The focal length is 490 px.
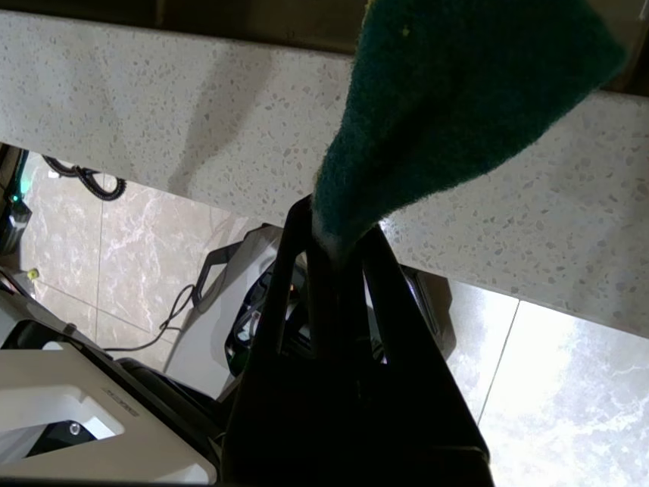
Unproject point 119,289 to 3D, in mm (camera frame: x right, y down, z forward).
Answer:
(-649, 145, 1489)

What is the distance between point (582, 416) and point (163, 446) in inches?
39.99

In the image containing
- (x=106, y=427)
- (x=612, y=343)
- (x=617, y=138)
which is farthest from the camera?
(x=612, y=343)

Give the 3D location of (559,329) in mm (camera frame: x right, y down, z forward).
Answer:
(496, 184, 1091)

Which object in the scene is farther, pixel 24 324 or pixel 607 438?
pixel 607 438

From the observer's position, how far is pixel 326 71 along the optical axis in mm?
259

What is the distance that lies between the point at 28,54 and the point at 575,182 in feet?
1.193

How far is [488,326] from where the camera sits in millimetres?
1141

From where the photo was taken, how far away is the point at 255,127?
28.0cm

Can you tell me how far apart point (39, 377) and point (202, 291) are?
0.765m

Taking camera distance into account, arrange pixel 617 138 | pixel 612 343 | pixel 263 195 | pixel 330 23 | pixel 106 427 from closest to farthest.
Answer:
1. pixel 617 138
2. pixel 263 195
3. pixel 106 427
4. pixel 330 23
5. pixel 612 343

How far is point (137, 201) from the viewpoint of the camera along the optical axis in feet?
4.623

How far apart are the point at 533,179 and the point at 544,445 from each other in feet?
3.568

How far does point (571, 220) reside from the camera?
23.4 centimetres

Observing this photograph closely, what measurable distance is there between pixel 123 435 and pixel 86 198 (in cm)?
131.1

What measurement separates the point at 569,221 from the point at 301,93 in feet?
0.485

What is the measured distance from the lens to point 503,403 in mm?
1151

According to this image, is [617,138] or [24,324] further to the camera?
[24,324]

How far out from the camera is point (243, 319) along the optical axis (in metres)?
1.077

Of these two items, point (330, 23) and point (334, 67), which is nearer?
point (334, 67)

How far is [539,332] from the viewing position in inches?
43.49

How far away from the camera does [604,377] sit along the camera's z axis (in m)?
1.073

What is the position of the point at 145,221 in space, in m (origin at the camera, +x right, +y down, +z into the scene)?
(-0.533, -0.065, 1.408)
